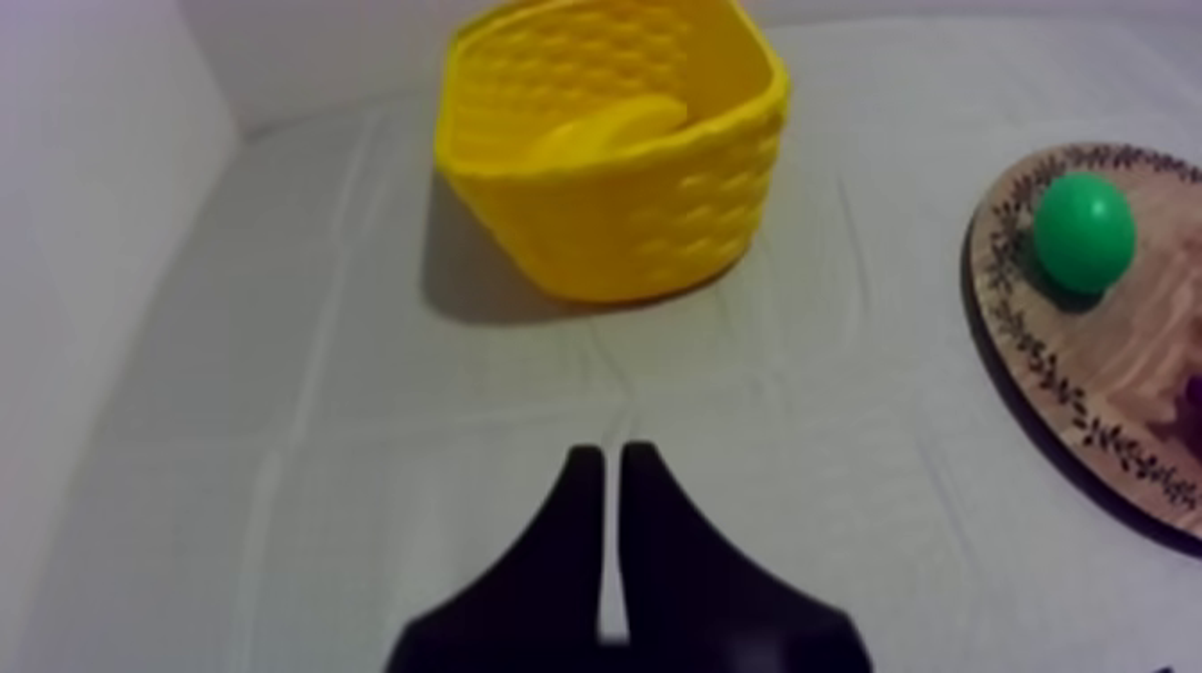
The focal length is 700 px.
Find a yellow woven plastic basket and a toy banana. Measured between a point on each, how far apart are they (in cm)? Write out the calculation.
Yellow woven plastic basket: at (617, 233), depth ≈ 34.0 cm
Toy banana: at (612, 127), depth ≈ 51.3 cm
Offset in the image plane ≈ 11.0 cm
Depth offset = 51.3 - 34.0 = 17.3 cm
Distance = sqrt(offset in the image plane^2 + depth offset^2) = sqrt(11.0^2 + 17.3^2) = 20.5 cm
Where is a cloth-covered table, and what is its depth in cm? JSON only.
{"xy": [270, 448], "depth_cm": 38.1}
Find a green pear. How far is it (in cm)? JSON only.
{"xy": [1084, 233], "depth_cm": 30.3}
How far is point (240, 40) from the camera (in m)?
0.599
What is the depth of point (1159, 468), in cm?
25.4
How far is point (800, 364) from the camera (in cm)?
35.4
